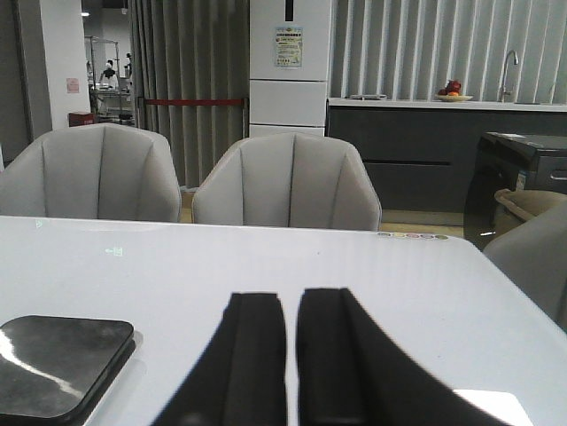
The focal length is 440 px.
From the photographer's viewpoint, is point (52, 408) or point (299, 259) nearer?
point (52, 408)

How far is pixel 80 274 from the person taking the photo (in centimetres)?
66.7

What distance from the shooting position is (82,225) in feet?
2.922

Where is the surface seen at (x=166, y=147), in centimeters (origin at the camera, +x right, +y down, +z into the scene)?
(-31.5, -15.2, 120.8)

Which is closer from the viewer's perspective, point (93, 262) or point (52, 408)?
point (52, 408)

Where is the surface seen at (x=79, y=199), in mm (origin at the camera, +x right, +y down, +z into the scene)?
(-552, -10, 1203)

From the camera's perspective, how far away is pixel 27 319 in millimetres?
464

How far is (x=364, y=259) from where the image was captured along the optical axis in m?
0.749

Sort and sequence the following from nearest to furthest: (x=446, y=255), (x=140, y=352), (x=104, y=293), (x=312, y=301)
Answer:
(x=312, y=301) < (x=140, y=352) < (x=104, y=293) < (x=446, y=255)

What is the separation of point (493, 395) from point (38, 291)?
22.77 inches

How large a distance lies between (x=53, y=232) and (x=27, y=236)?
4.5 cm

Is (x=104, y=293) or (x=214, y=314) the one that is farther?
(x=104, y=293)

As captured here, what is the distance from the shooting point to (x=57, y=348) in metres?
0.416

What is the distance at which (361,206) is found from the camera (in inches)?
41.87

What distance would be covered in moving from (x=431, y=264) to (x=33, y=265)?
0.646 meters

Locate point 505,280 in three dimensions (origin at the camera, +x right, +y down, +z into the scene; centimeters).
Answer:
(35.0, 12.1, 68.5)

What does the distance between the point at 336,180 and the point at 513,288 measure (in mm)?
558

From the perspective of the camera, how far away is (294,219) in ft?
3.914

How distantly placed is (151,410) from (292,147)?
90.0 cm

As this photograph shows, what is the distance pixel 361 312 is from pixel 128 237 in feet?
2.597

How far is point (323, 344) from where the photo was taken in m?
0.092

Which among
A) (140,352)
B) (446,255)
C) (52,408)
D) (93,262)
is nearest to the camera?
(52,408)

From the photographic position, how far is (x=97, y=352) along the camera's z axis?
1.348 feet
